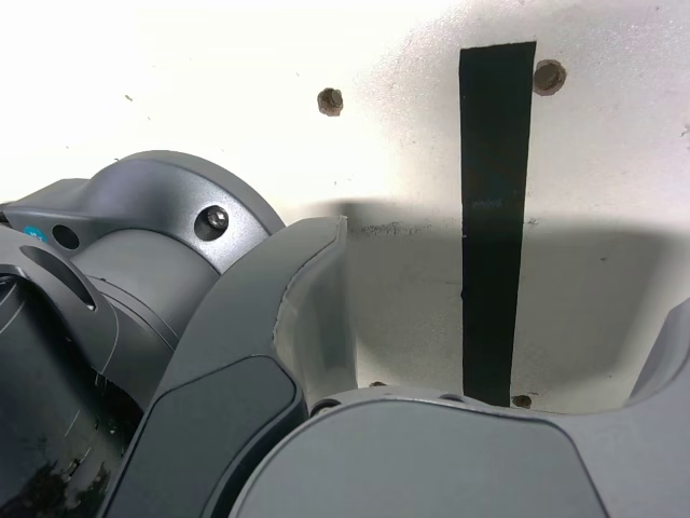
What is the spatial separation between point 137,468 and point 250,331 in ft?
0.093

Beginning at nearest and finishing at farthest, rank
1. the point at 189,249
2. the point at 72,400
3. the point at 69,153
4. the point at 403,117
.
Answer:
the point at 72,400 → the point at 403,117 → the point at 189,249 → the point at 69,153

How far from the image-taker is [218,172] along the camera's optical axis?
15.8cm

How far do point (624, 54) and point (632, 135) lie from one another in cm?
2.2

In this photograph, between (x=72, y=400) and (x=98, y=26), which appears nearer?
(x=72, y=400)

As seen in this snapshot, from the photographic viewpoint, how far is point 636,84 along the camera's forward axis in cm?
11.3

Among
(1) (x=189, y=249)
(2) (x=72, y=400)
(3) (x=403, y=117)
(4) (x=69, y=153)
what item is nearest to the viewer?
(2) (x=72, y=400)

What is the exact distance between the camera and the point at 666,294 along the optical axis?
0.142 metres

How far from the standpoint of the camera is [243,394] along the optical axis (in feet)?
0.227

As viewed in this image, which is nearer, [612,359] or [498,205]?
[498,205]

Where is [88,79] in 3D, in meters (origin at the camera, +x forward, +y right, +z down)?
(0.155, -0.094, -0.067)

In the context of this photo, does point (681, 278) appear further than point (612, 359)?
No

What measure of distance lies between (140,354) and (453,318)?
11.6cm

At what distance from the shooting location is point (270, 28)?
5.08 inches

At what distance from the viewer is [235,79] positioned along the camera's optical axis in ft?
0.462

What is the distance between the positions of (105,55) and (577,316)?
7.73 inches

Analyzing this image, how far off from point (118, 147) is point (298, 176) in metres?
0.077

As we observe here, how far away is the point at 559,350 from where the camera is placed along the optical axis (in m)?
0.166

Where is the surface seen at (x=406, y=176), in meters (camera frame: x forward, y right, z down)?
(0.144, 0.022, -0.028)

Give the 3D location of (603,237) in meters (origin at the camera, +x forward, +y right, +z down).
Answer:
(0.137, 0.086, -0.007)

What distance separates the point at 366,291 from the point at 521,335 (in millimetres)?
64

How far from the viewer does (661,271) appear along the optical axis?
13.8cm

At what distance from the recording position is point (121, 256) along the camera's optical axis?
0.470 feet
